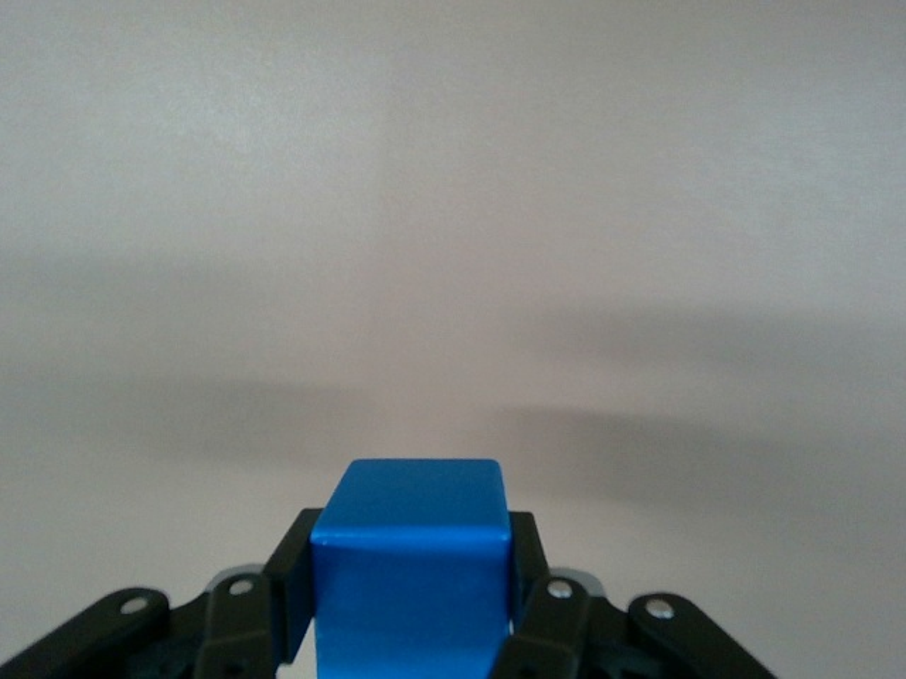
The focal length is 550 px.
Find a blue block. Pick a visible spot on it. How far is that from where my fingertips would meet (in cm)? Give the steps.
Where the fingertips would meet: pixel (420, 541), depth ≈ 16.4 cm
Blue block: pixel (412, 565), depth ≈ 12.6 cm
Forward = object depth - fingertip depth = 12.6 - 16.4 = -3.8 cm
Right of the fingertips ≈ 0.1 cm
Down from the fingertips ≈ -0.8 cm
Distance = sqrt(forward^2 + right^2 + down^2) = sqrt((-3.8)^2 + 0.1^2 + (-0.8)^2) = 3.9 cm
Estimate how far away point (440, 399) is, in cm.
33.6
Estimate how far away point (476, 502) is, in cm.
14.0
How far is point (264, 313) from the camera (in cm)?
33.0
